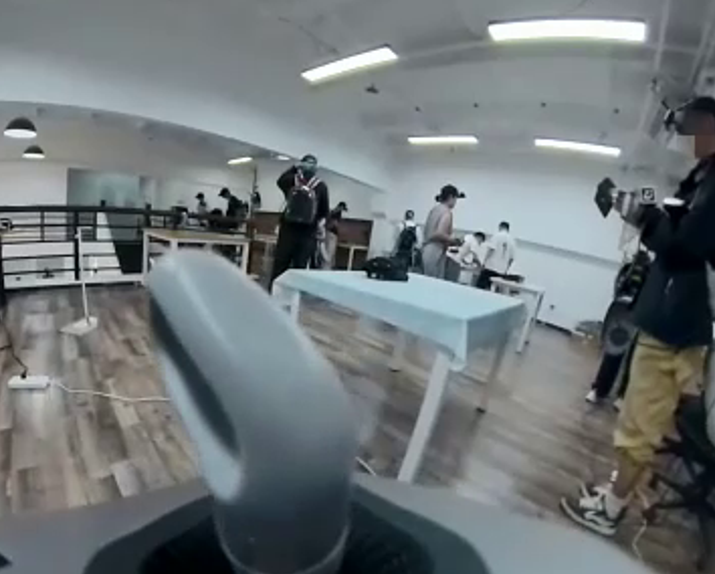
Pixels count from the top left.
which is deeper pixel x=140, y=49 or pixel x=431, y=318 pixel x=140, y=49
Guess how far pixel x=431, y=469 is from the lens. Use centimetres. roughly 126 centimeters
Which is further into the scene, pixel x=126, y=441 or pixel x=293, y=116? pixel x=293, y=116
